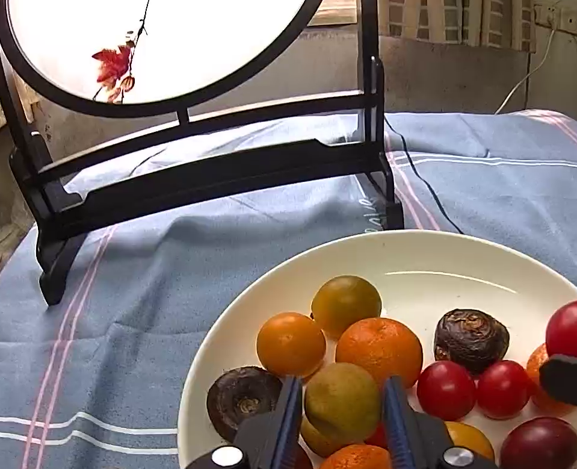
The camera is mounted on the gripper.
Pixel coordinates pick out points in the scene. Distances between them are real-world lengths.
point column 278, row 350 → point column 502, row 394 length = 0.118 m
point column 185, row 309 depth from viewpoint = 0.273 m
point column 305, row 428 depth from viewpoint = 0.151 m
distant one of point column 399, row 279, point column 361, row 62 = point column 361, row 62
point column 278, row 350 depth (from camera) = 0.184 m
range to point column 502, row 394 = 0.146 m
